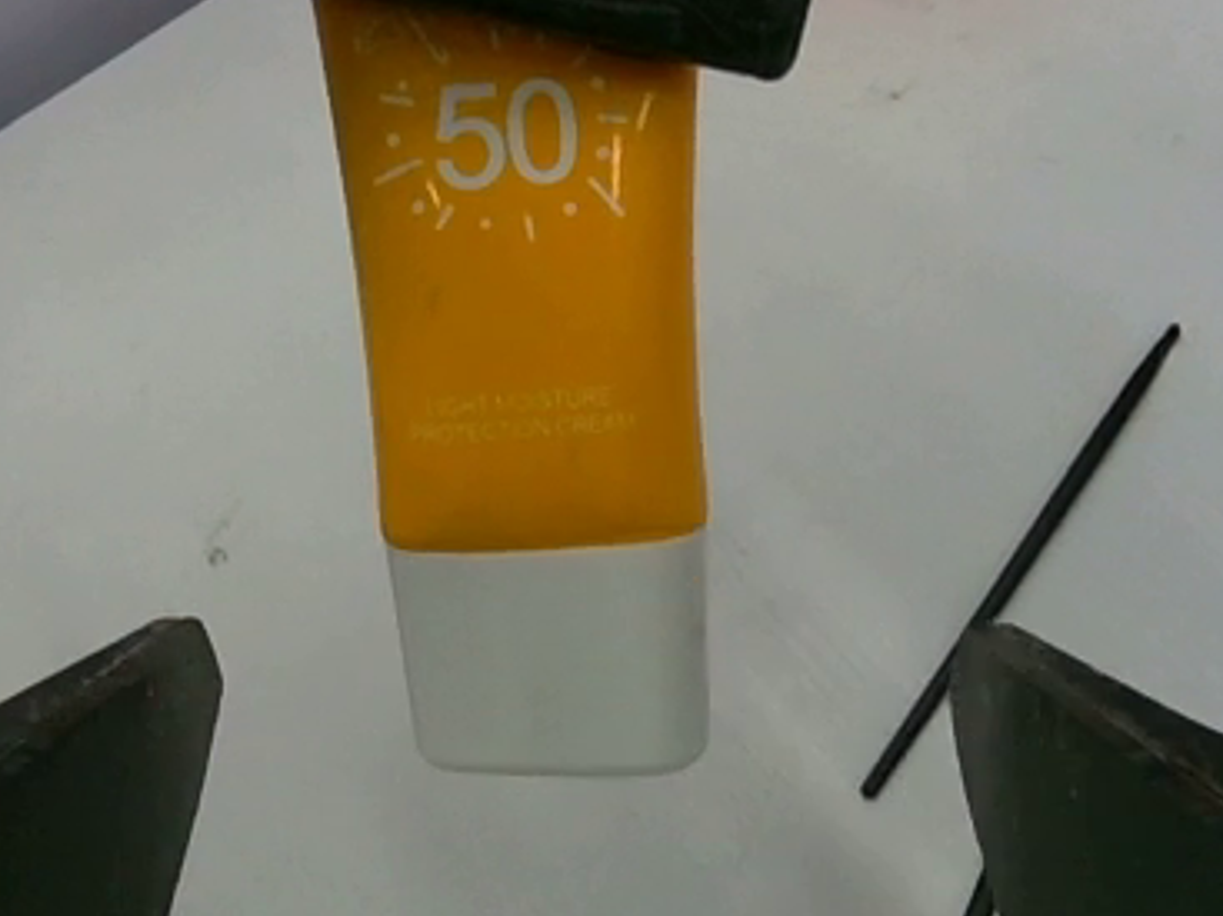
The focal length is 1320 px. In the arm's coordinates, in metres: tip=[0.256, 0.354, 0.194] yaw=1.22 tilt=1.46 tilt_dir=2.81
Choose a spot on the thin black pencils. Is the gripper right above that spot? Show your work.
Thin black pencils: pixel (1021, 551)
Going straight down, the gripper lands at: (575, 648)
Gap right in the picture: about 0.070 m
Gap up in the picture: about 0.110 m
Picture right, in the arm's axes = (cos(yaw), sin(yaw)) = (cos(1.22), sin(1.22)) = (0.344, 0.939)
Picture up, in the arm's axes = (-sin(yaw), cos(yaw)) = (-0.939, 0.344)
Move = gap right * picture right + gap up * picture up = 0.070 * (0.344, 0.939) + 0.110 * (-0.939, 0.344) = (-0.079, 0.104) m
Goal = tip + move = (0.256, 0.354) + (-0.079, 0.104) = (0.177, 0.458) m
Distance to move = sqrt((-0.079)^2 + 0.104^2) = 0.131 m
Lined up (within 0.02 m)? 0.131 >= 0.02, so no
